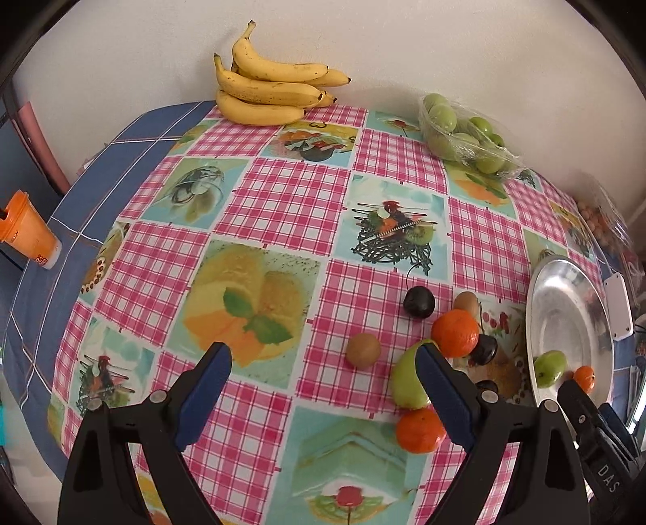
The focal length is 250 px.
**Question:** Is the brown kiwi @ <363, 350> small enough across to fit between gripper fingers set to 0.013 m? Return a boolean.
**Answer:** False

**Question:** Does the dark plum @ <420, 301> need moving right or left to be centred horizontally in the frame?
**Answer:** left

**Question:** Imagine sliding the brown kiwi @ <363, 350> to where the dark plum @ <420, 301> is: how far left/right, up/down and forward/back does it go, by the camera's axes? (in m) Count right and up and forward as positive.
**Answer:** (0.050, 0.033, 0.017)

**Question:** vertically in the picture, does the dark plum @ <420, 301> go down or up to reach the green fruit @ <405, 384>?
**Answer:** down

